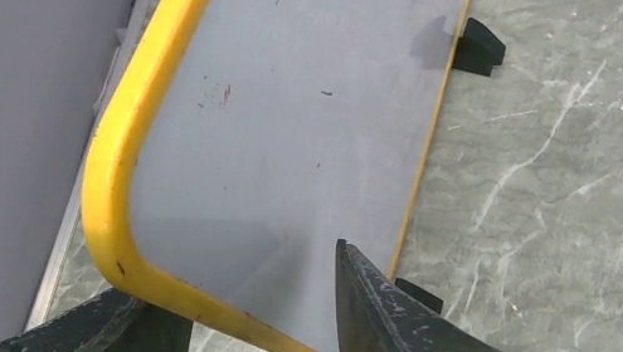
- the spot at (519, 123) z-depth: 31.6 cm
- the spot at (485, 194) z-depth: 30.2 cm
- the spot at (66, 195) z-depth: 36.1 cm
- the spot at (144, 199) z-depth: 9.5 cm
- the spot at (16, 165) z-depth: 31.1 cm
